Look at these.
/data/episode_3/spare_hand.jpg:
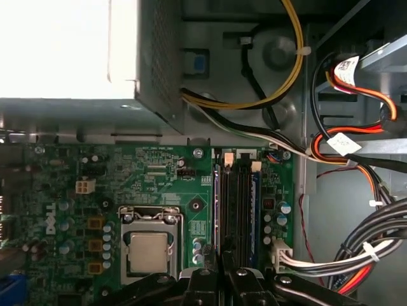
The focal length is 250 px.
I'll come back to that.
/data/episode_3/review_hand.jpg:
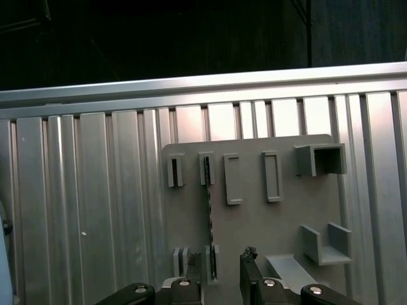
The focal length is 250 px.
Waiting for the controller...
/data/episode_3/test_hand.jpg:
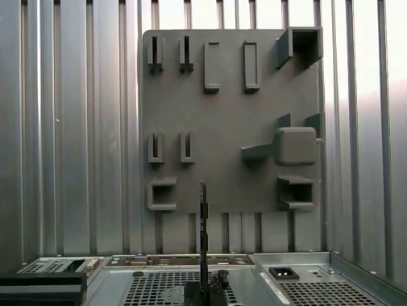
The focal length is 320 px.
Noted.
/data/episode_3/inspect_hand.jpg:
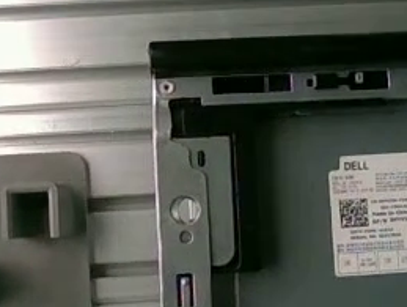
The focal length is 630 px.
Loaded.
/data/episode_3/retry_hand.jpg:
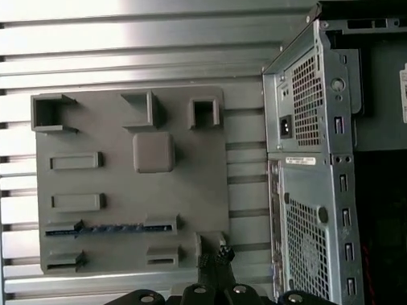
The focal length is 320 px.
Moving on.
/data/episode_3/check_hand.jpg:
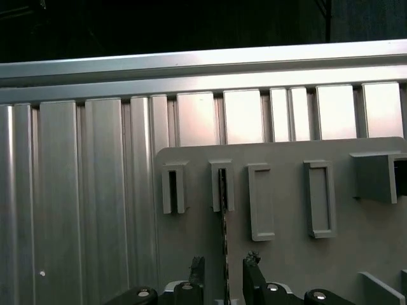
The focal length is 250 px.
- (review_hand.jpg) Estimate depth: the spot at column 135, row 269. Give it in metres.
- 0.305 m
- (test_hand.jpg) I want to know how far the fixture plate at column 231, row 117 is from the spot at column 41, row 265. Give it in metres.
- 0.268 m
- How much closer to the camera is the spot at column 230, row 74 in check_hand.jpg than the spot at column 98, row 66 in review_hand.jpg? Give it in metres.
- 0.933 m
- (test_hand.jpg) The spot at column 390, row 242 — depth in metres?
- 0.393 m
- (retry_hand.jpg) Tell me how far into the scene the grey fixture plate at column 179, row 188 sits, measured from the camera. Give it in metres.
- 0.368 m
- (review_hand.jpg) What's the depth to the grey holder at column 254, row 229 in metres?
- 0.301 m
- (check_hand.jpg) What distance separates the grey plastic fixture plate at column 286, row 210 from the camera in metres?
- 0.203 m
